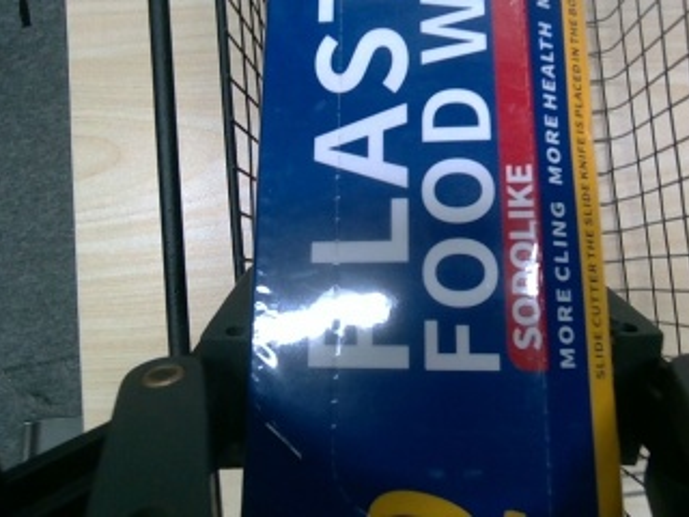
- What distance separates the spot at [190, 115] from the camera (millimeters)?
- approximately 213 mm
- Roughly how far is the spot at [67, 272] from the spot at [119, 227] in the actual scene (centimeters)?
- approximately 71.4 cm
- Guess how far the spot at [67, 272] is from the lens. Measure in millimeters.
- approximately 820 mm
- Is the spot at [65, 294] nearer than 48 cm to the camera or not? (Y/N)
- N
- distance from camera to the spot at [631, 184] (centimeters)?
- approximately 19.3 cm
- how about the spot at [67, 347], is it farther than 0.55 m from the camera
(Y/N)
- Y
